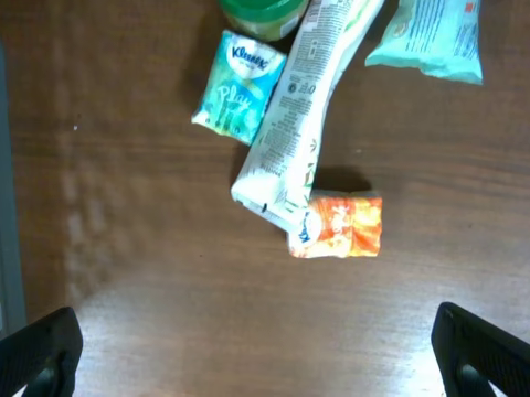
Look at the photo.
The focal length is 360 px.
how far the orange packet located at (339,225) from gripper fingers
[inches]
About 8.1 inches straight-line.

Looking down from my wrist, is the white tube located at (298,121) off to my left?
No

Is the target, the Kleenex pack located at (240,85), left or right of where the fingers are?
I'm going with left.

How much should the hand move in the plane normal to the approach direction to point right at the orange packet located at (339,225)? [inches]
Move the gripper 2.6 inches right and 2.9 inches down.

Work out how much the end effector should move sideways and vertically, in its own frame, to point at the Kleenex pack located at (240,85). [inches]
To line the gripper up with the Kleenex pack located at (240,85) in its own frame, it should move 0.6 inches left and 1.2 inches up.

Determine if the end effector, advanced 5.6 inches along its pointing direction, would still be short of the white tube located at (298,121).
Yes

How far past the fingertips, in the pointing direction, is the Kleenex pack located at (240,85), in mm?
207 millimeters along the approach axis.

